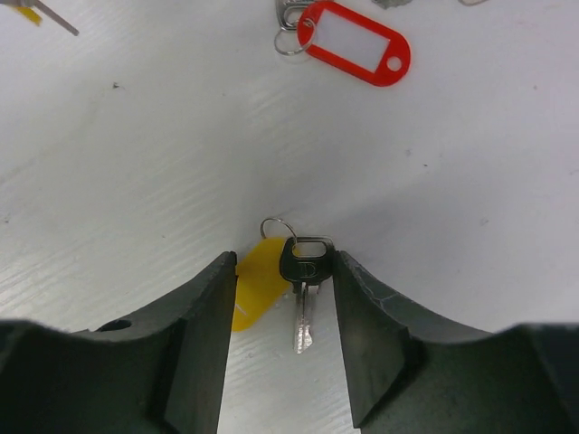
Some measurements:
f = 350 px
If the red tag located at [353, 42] slides right in the image, does the sideways gap between it and the yellow-tagged key located at [262, 285] get smaller? -> no
Someone named the side of the yellow-tagged key located at [262, 285] that the red tag located at [353, 42] is on and got it right. Which side did they name, right or left? -> right
